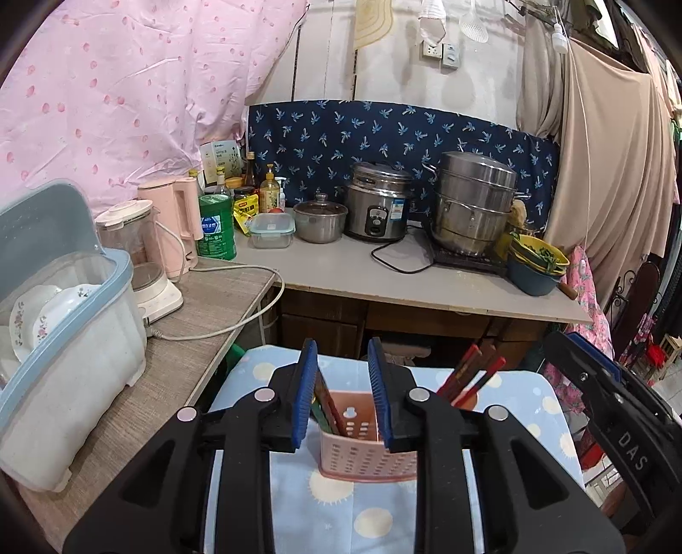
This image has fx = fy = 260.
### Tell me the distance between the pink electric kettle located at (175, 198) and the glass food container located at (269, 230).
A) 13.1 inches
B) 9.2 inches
A) 13.1 inches

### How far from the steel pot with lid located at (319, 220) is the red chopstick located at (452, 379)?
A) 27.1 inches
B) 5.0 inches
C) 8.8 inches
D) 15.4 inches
A) 27.1 inches

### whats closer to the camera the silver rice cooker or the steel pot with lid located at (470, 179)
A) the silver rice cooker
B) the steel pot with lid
B) the steel pot with lid

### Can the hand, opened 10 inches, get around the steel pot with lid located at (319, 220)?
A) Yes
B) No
A) Yes

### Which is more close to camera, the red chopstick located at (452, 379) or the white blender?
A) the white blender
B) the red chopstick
B) the red chopstick

